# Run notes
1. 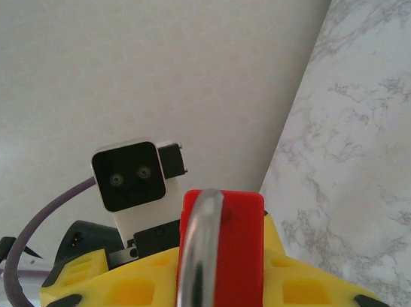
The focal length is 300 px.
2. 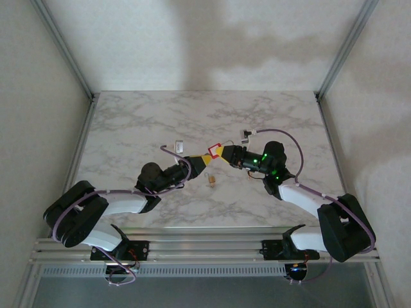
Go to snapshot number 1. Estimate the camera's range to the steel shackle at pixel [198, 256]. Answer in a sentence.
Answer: Measured from the camera, the steel shackle at pixel [198, 256] is 6.6 centimeters away.
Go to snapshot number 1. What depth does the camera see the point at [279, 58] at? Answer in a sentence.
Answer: The estimated depth of the point at [279, 58] from the camera is 73.5 centimeters.
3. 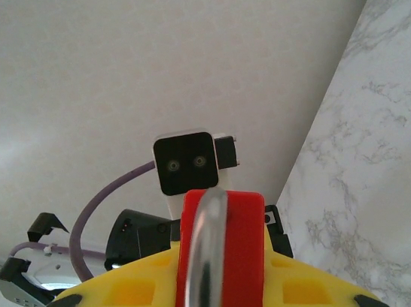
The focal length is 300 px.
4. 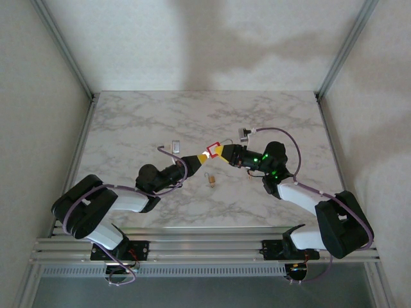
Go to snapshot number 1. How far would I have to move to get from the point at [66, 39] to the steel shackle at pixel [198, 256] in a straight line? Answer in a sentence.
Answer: The estimated distance from the steel shackle at pixel [198, 256] to the point at [66, 39] is 73.1 centimeters.
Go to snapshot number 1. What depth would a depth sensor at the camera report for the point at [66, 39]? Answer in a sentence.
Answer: The distance between the lens and the point at [66, 39] is 66.7 centimeters.
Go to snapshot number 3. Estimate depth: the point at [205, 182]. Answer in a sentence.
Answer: Looking through the camera, the point at [205, 182] is about 20.7 centimeters away.
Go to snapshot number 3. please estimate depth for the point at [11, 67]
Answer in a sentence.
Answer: From the lens, the point at [11, 67] is about 68.1 centimeters away.
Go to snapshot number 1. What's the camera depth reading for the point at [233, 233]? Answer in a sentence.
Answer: From the lens, the point at [233, 233] is about 7.5 centimeters away.
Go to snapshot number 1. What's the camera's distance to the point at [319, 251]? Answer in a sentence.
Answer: The camera sees the point at [319, 251] at a depth of 40.7 centimeters.
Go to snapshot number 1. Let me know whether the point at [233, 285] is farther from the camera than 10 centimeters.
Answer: No
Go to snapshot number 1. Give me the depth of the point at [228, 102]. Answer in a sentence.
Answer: The point at [228, 102] lies at roughly 73.3 centimeters from the camera.
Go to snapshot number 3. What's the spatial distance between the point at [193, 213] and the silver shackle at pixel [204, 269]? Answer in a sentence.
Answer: The silver shackle at pixel [204, 269] lies at a distance from the point at [193, 213] of about 1.5 centimeters.
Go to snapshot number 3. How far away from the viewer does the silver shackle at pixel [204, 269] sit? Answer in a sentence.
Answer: The silver shackle at pixel [204, 269] sits 6.4 centimeters from the camera.
